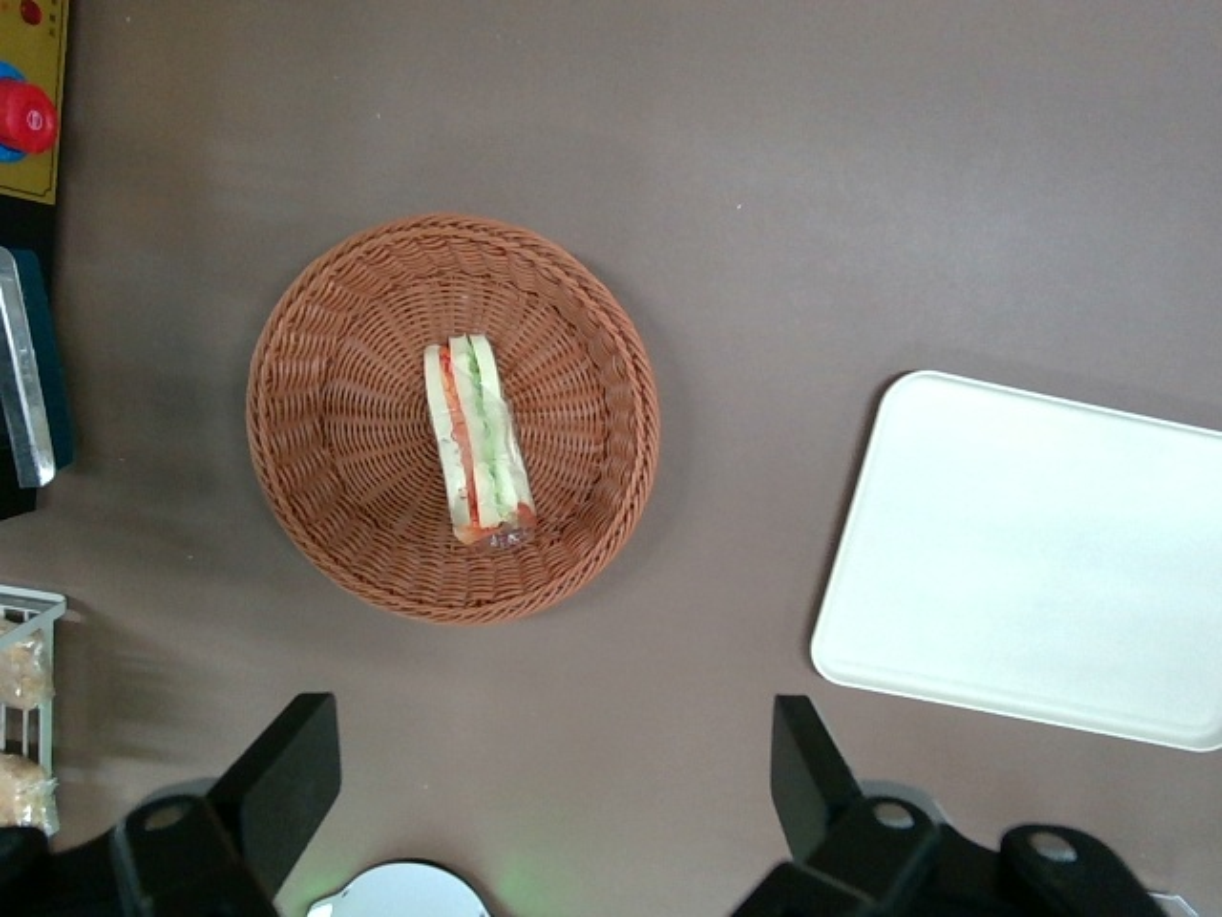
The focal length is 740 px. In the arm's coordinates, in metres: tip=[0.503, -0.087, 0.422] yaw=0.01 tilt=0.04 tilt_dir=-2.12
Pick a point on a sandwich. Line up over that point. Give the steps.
Sandwich: at (489, 497)
Spot straight below the gripper: (608, 431)
Offset right in the picture ≈ -0.073 m
Offset up in the picture ≈ -0.028 m
Picture right, in the arm's axes = (cos(yaw), sin(yaw)) = (cos(0.01), sin(0.01)) = (1.000, 0.010)
Picture up, in the arm's axes = (-sin(yaw), cos(yaw)) = (-0.010, 1.000)
Move = offset right · picture right + offset up · picture up = -0.073 · (1.000, 0.010) + (-0.028) · (-0.010, 1.000) = (-0.073, -0.029) m
Target = tip + move = (0.503, -0.087) + (-0.073, -0.029) = (0.430, -0.116) m
Distance to move = √((-0.073)² + (-0.029)²) = 0.079 m
Lined up to begin with (within 0.02 m)? 0.079 ≥ 0.02, so no
